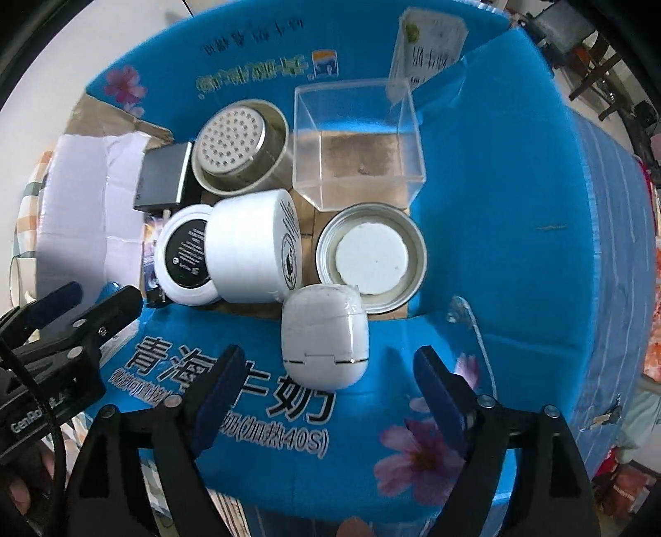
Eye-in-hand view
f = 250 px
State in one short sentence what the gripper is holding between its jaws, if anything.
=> The gripper's jaws are open and holding nothing.
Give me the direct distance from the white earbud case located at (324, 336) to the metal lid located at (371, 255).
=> About 55 millimetres
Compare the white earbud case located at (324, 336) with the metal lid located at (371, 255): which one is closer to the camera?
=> The white earbud case
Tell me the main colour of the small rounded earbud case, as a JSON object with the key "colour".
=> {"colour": "white"}
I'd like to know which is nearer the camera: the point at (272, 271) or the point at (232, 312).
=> The point at (272, 271)
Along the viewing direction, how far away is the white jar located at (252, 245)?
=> About 117 millimetres
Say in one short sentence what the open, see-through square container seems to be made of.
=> It seems to be made of clear plastic.
